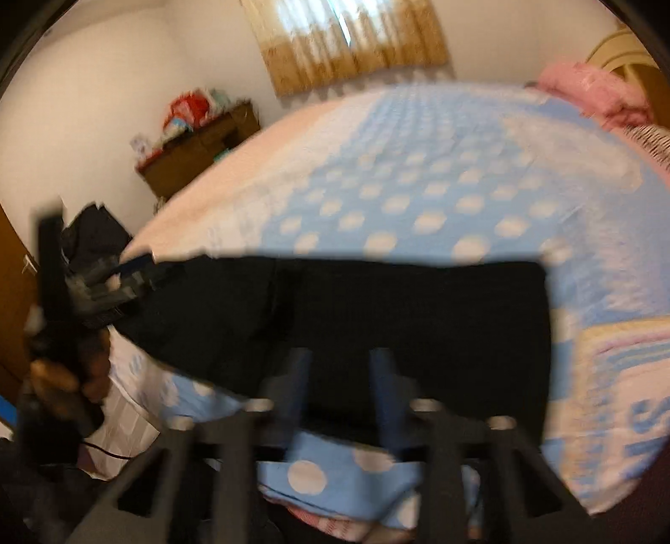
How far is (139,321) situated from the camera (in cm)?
29.0

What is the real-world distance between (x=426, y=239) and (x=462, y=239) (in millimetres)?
37

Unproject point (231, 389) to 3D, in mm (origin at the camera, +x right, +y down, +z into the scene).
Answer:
(-92, 102, 198)

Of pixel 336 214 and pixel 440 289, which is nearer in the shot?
pixel 440 289

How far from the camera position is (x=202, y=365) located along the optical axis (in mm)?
222

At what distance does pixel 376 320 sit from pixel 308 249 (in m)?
0.137

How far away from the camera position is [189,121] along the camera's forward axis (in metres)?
1.815

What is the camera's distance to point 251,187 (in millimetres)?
517

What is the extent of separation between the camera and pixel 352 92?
1.903 m

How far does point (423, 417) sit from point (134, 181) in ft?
8.052

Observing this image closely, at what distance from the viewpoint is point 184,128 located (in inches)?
63.11

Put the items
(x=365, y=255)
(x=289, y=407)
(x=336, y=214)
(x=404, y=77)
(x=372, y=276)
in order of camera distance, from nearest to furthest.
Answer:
(x=289, y=407) < (x=372, y=276) < (x=365, y=255) < (x=336, y=214) < (x=404, y=77)

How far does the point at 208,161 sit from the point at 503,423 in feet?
7.345

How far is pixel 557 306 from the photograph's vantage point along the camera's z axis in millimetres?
154

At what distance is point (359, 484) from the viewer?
137mm

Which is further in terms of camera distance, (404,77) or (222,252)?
(404,77)

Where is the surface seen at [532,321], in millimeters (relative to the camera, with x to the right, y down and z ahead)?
(142, 33, 144)

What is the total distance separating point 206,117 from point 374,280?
2461 mm

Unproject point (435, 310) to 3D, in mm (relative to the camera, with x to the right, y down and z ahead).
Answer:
(73, 27, 178)

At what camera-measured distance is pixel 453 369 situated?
0.147 metres

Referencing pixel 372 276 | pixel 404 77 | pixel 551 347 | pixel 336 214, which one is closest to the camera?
pixel 551 347

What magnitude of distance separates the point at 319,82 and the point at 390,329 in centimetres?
236.9

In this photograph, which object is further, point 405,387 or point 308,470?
point 308,470
